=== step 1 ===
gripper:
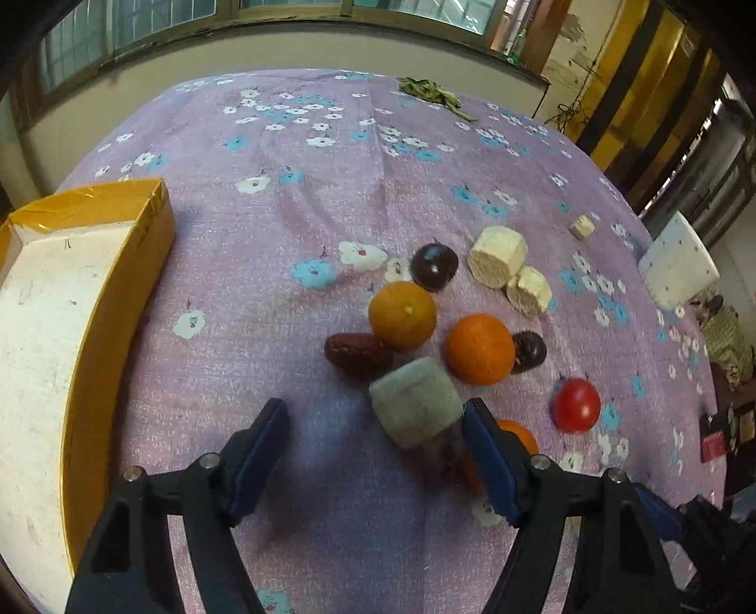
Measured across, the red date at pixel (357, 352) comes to 2 centimetres.
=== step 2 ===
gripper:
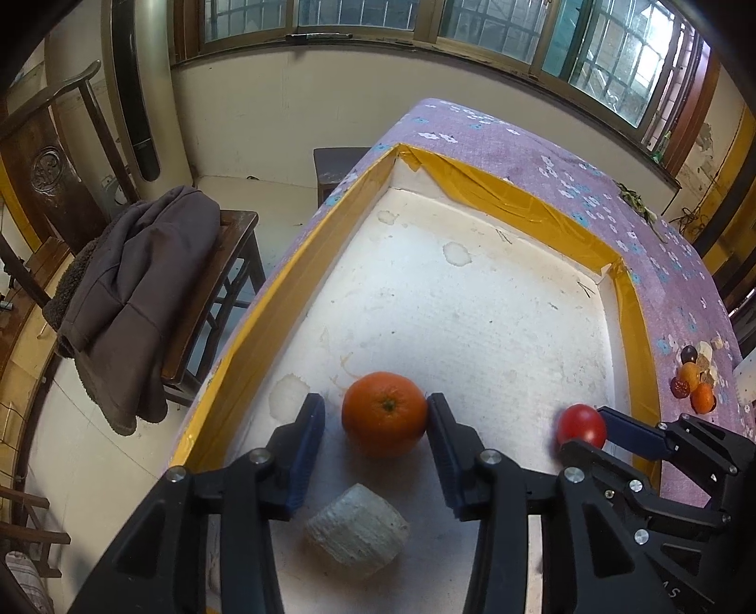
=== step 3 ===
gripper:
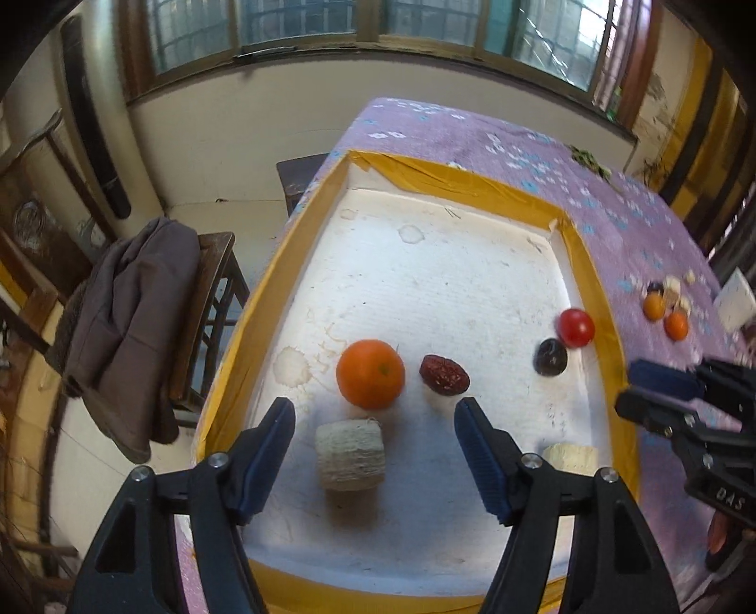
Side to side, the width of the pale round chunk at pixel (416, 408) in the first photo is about 3 centimetres.
